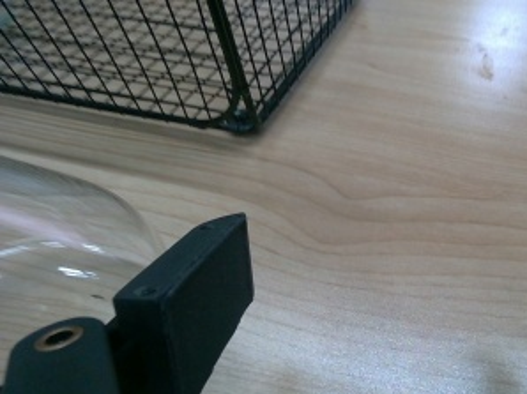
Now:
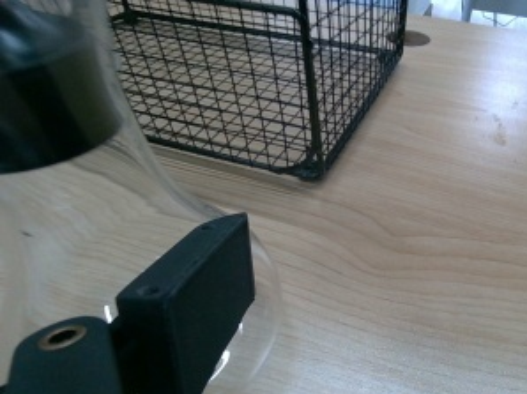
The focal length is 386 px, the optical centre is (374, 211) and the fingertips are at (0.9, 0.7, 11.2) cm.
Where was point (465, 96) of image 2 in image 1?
[444, 24]
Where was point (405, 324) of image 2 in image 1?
[361, 317]
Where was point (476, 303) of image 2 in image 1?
[456, 282]
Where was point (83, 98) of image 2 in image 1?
out of view
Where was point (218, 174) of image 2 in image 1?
[128, 134]
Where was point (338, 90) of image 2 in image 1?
[271, 26]
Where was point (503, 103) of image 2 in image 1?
[489, 30]
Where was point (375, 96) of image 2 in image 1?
[330, 30]
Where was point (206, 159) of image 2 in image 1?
[111, 117]
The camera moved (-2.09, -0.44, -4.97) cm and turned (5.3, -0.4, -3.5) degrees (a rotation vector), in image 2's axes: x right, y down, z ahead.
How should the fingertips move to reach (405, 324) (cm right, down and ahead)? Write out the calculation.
Match in image 1: (361, 317)
Lens distortion: small
Corrected for the turn = (361, 317) rotated by (-5.3, 0.4, 3.5) degrees = (356, 356)
Disparity in x = 356 - 405 = -49 px
Pixels from centre = 356 - 374 = -18 px
Depth = (focal length * move right - pixels from centre * move ahead) / disparity = (386 * (-2.09) - (-18) * (-4.97)) / (-49) = (-806.74 - 89.46) / (-49) = -896.2 / (-49) = 18.3 cm
Right of the camera = (x - centre x) * depth / focal length = (405 - 374) * 18.3 / 386 = 1.5 cm
Down from the camera = (y - centre y) * depth / focal length = (324 - 211) * 18.3 / 386 = 5.4 cm
From the fingertips = (right, down, depth) - fingertips = (1.5, 5.4, 18.3) - (0.9, 0.7, 11.2) = (0.6, 4.7, 7.1) cm
Between the fingers? no
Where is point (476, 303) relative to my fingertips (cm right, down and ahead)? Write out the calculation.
Match in image 1: (456, 282)
Lens distortion: small
Corrected for the turn = (456, 282) rotated by (-5.3, 0.4, 3.5) degrees = (455, 325)
Disparity in y = 325 - 303 = 22 px
Pixels from centre = 325 - 211 = 114 px
Depth = (focal length * move down - pixels from centre * move ahead) / disparity = (386 * (-0.44) - 114 * (-4.97)) / 22 = (-169.84 - (-566.58)) / 22 = 396.74 / 22 = 18.0 cm
Right of the camera = (x - centre x) * depth / focal length = (476 - 374) * 18.0 / 386 = 4.8 cm
Down from the camera = (y - centre y) * depth / focal length = (303 - 211) * 18.0 / 386 = 4.3 cm
From the fingertips = (right, down, depth) - fingertips = (4.8, 4.3, 18.0) - (0.9, 0.7, 11.2) = (3.9, 3.6, 6.8) cm
Between the fingers? no
